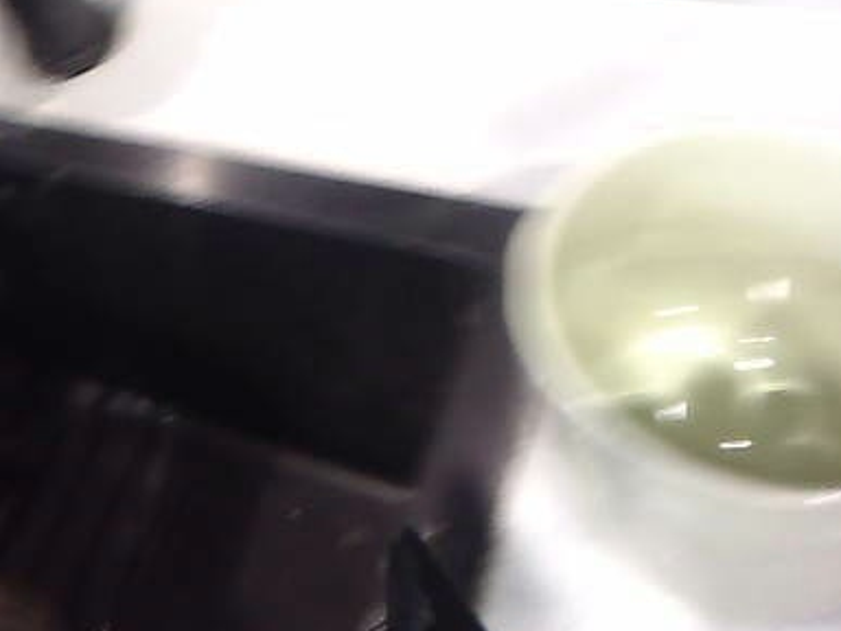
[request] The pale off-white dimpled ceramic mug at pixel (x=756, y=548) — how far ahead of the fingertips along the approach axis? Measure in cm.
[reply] 7.2 cm.
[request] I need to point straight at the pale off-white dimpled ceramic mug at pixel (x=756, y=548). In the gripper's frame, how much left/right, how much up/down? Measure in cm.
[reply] Right by 10.1 cm, down by 8.6 cm.
